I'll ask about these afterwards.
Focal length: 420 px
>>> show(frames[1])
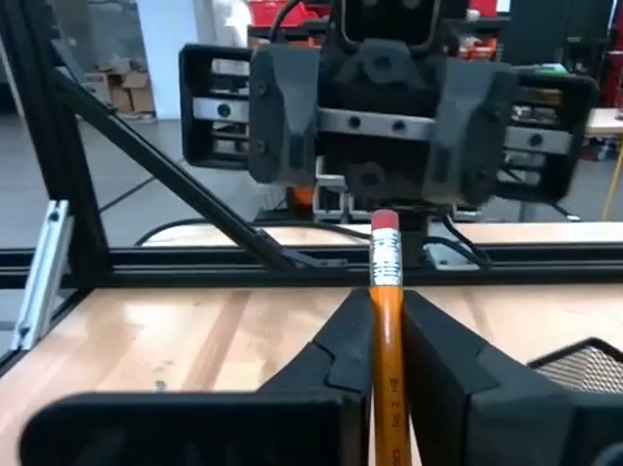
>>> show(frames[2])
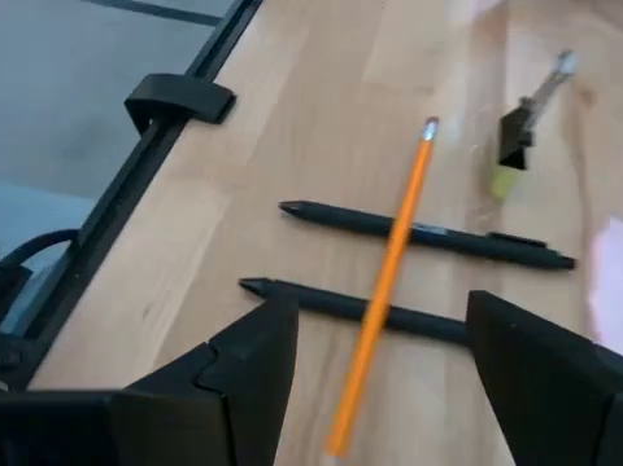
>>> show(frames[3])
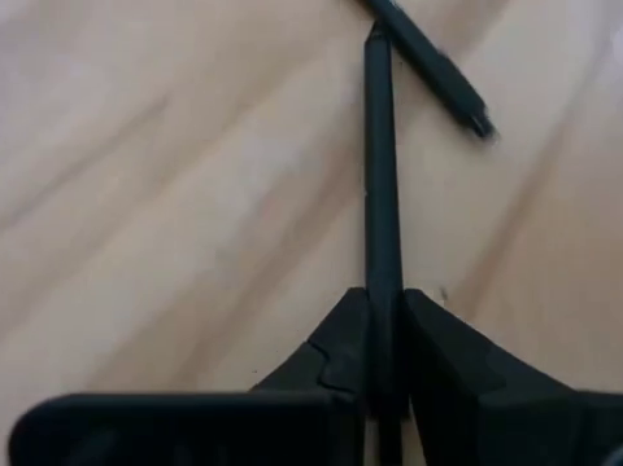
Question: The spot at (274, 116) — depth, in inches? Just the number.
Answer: 5.4

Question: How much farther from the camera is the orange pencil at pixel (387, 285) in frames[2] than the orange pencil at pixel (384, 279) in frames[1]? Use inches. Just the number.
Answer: 3.2

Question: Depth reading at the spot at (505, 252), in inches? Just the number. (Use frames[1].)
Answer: 19.4

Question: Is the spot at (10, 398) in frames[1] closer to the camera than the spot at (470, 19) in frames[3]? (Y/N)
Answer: N

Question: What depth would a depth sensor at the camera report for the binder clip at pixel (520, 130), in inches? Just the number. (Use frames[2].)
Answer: 7.7

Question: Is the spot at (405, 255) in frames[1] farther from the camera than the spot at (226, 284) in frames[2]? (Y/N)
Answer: Y

